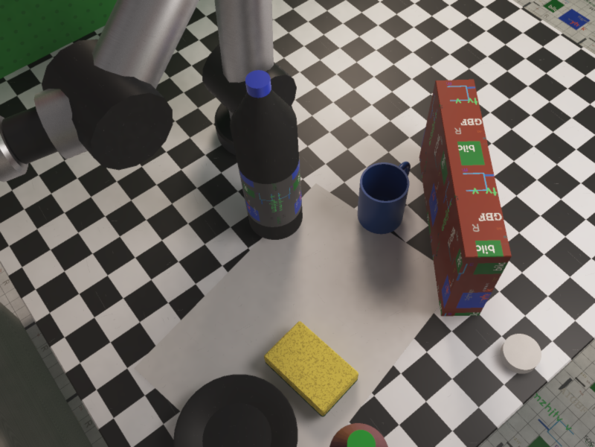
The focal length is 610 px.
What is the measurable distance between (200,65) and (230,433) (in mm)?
699

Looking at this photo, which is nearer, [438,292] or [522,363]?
[522,363]

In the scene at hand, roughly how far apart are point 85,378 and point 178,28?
1.650ft

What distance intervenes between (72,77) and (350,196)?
0.488 meters

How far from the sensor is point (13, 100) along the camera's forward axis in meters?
1.158

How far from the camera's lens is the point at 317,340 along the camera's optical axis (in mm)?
859

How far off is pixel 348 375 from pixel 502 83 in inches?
24.97

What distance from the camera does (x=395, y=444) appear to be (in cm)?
80.8

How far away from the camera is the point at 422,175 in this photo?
101.8 cm

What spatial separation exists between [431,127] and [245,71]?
0.295m

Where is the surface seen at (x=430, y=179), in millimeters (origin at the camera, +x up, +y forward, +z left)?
(69, 954, -207)

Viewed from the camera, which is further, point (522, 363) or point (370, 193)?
point (370, 193)

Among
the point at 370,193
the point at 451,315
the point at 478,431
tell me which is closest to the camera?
the point at 478,431

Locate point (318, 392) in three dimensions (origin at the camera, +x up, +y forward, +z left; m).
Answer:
(-0.226, 0.821, -0.028)

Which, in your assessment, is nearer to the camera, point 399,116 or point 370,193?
point 370,193

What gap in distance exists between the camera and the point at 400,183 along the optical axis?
0.950 meters

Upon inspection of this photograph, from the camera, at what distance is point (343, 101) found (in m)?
1.123

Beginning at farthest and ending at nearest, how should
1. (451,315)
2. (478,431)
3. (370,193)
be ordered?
(370,193)
(451,315)
(478,431)

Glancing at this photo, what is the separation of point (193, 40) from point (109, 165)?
1.937 feet

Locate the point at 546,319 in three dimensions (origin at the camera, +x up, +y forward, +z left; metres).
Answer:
(-0.139, 0.890, -0.362)

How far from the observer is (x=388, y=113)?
1.104 meters

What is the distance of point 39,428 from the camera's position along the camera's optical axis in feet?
3.942

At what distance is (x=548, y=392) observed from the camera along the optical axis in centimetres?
160.0
